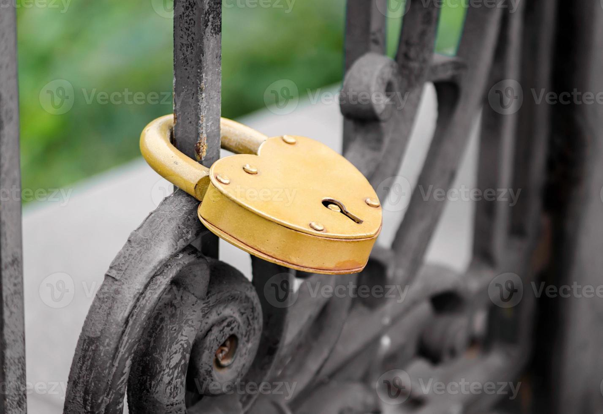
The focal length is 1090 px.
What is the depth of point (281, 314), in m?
0.51
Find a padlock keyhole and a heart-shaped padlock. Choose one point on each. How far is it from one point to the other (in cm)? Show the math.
Padlock keyhole: at (340, 209), depth ≈ 45.1 cm
Heart-shaped padlock: at (276, 197), depth ≈ 43.6 cm
Offset across the image ≈ 2.7 cm
Depth offset = 45.1 - 43.6 = 1.5 cm
Straight-line distance = √(offset across the image² + depth offset²) = √(2.7² + 1.5²) = 3.1 cm
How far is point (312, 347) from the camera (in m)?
0.56
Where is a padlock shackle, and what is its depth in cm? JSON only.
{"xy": [188, 166], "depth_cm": 43.7}
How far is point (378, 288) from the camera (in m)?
0.60
